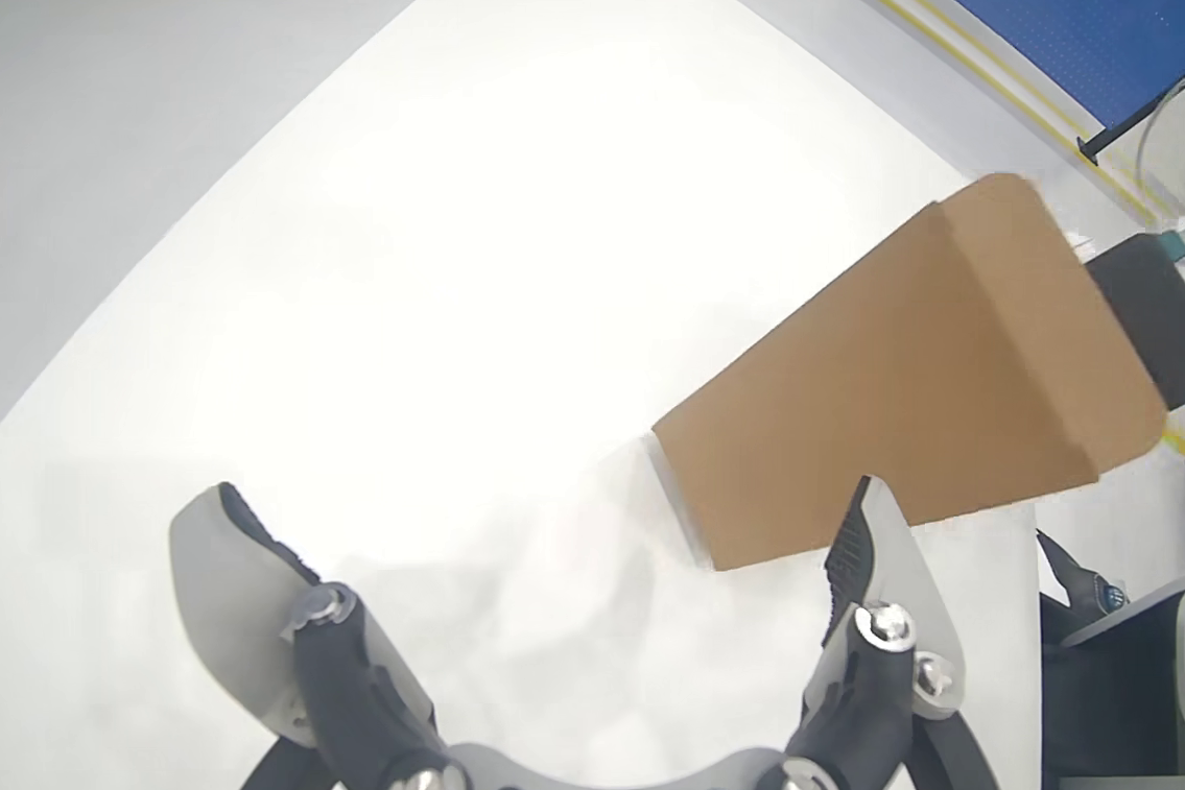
- What's the end-to-end length of the brown carton at (966, 366) (inches)?
- Roughly 6.7 inches
- Is the brown carton at (966, 366)'s width under 6.1 inches? True or false?
- True
